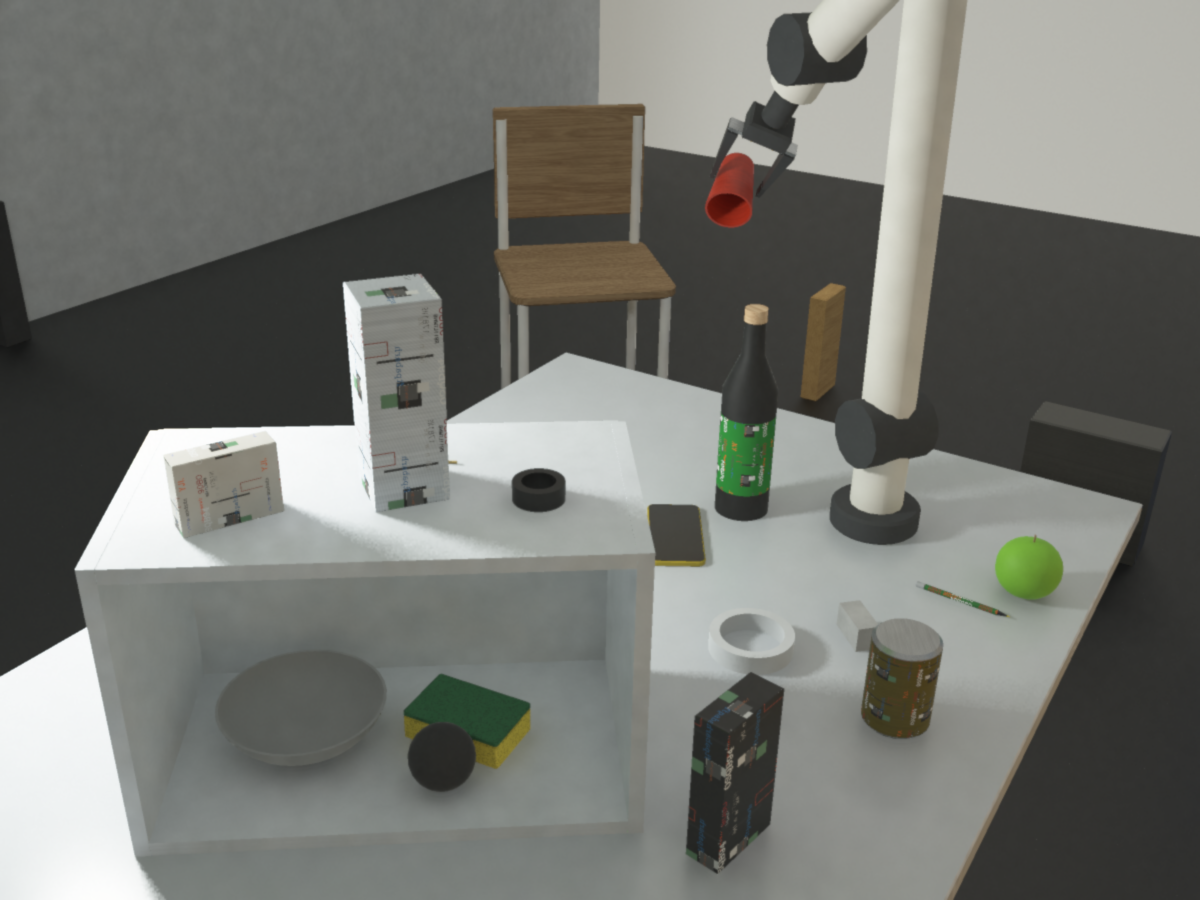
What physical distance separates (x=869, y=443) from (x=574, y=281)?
1769 mm

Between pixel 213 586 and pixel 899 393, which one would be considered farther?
pixel 899 393

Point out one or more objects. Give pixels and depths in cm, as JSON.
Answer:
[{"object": "pen", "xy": [960, 599], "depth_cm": 155.6}, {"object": "box", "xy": [224, 483], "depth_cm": 106.3}]

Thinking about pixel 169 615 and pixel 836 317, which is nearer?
pixel 169 615

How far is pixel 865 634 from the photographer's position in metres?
1.46

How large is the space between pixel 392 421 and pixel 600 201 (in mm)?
2540

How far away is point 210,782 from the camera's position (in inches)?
48.38

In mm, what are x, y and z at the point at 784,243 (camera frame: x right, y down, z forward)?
(759, -849, 5109)

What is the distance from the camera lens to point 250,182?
4.85m

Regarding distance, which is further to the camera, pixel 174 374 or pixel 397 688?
pixel 174 374

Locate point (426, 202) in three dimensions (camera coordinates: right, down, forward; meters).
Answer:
(-0.776, -1.107, 5.558)

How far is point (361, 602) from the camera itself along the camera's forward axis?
1.36 m

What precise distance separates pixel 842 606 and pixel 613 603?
340 mm

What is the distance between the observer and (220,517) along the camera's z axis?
42.29 inches

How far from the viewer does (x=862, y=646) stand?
1.46 meters

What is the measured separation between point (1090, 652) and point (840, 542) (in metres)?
1.22

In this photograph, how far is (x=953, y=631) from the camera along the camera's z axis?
150.4cm

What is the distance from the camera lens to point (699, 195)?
573.4 cm
